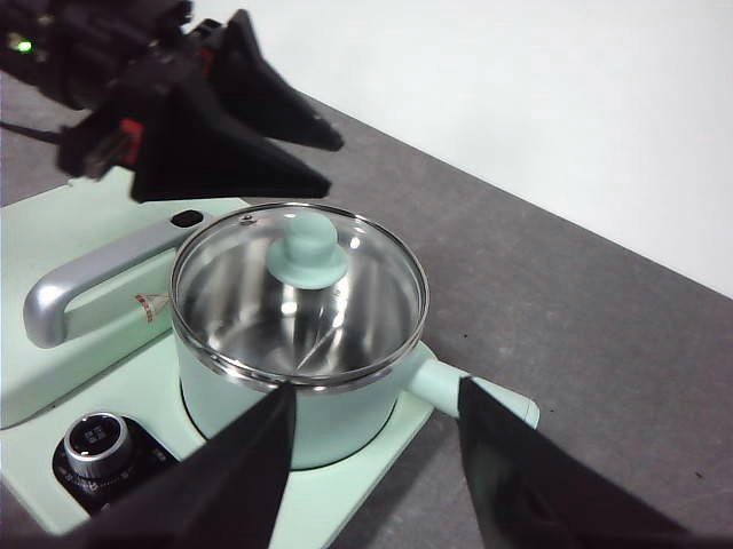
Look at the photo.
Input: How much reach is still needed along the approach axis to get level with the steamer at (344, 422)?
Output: roughly 0.145 m
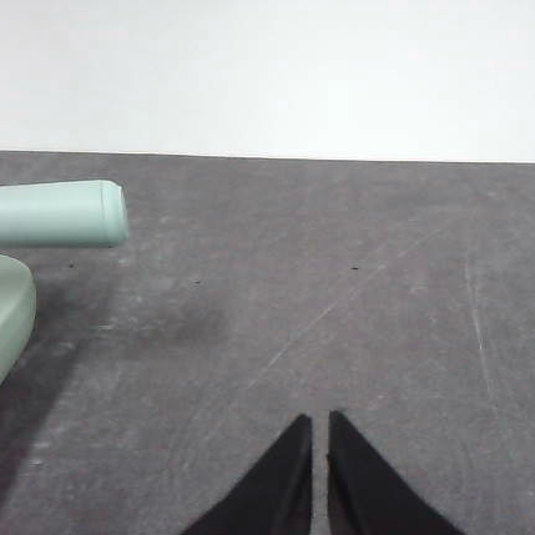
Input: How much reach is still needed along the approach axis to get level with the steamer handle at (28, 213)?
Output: roughly 0.146 m
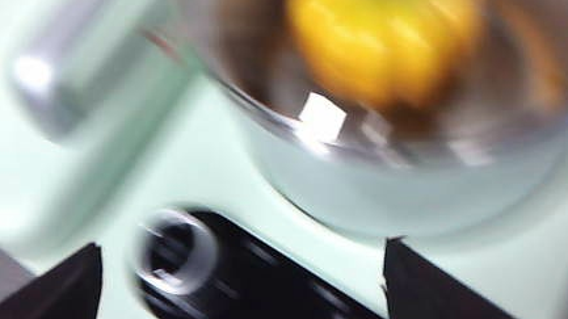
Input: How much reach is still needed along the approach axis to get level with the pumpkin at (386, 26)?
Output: roughly 0.130 m
